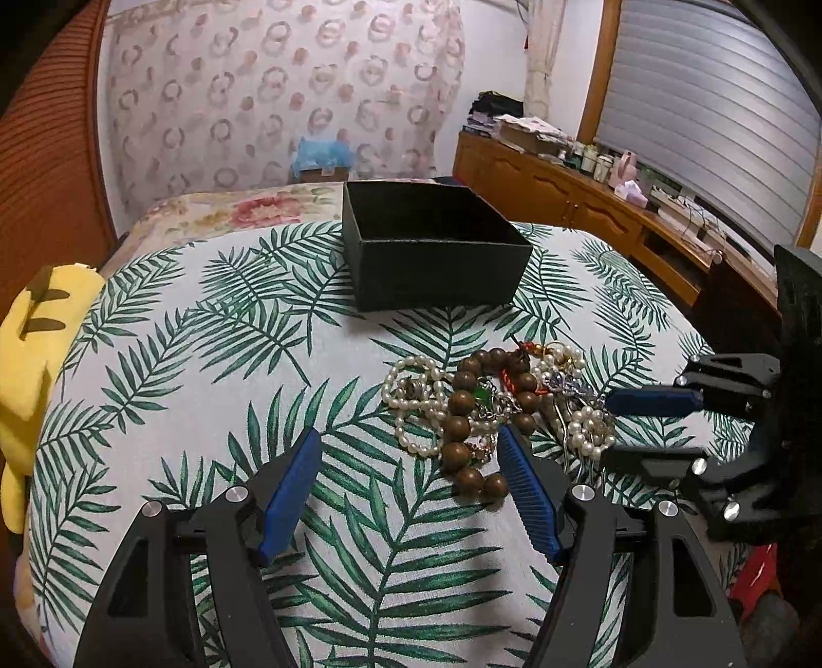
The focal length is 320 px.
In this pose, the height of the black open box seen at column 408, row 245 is 5.7 cm.
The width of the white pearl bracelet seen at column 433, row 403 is 3.4 cm.
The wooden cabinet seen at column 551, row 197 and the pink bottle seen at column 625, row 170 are 45.3 cm apart.
